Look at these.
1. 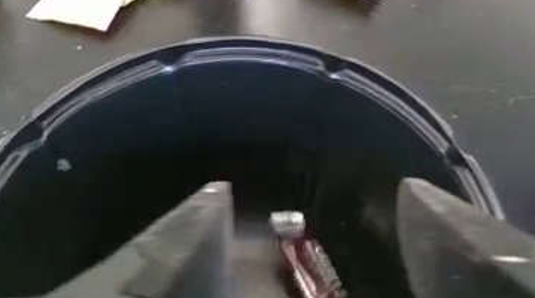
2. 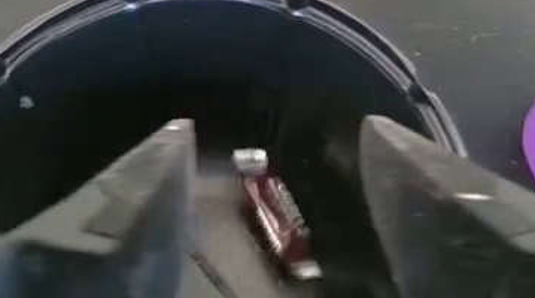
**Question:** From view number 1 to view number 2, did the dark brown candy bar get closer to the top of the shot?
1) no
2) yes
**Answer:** 2

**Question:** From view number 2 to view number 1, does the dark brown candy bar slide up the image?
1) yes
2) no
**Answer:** 2

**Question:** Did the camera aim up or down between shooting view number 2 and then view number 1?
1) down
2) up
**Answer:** 2

